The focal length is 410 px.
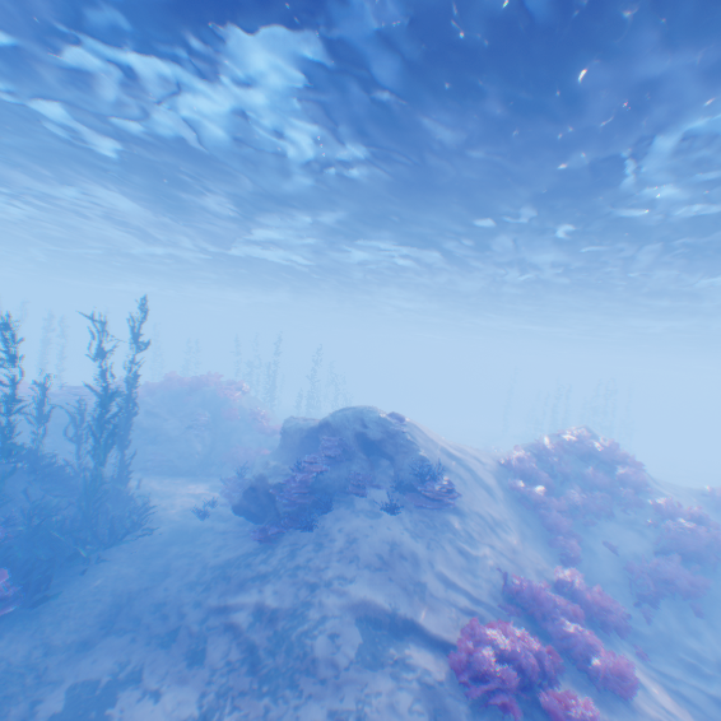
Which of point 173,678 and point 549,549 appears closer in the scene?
point 173,678

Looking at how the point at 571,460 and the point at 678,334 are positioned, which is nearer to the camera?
the point at 571,460

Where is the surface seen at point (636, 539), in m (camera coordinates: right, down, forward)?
(9.21, 6.00, 13.57)

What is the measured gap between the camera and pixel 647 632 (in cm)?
1133

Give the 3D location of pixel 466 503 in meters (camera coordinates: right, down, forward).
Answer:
(3.24, 4.39, 12.37)

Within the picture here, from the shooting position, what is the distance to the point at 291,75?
32.2 ft

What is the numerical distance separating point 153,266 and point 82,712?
3449cm

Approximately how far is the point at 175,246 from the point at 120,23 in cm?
2003

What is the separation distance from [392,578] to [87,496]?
9.41 metres

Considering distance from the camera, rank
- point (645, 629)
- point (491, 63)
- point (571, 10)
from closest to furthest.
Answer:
point (571, 10) < point (491, 63) < point (645, 629)

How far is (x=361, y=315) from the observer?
5073 cm

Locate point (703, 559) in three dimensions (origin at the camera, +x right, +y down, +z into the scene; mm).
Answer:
(10801, 6294, 12784)

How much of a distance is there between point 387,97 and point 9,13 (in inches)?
330

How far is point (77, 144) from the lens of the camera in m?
14.6

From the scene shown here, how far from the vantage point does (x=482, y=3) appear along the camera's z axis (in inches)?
292

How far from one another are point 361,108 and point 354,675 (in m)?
12.7

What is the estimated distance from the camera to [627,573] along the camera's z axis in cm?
1278

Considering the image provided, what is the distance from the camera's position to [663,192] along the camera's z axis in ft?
43.1

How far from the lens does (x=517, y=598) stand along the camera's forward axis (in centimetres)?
966

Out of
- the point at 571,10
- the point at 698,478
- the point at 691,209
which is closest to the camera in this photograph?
the point at 571,10

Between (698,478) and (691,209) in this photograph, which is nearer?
(691,209)

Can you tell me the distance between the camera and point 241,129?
40.5ft

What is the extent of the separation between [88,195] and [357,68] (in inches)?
654
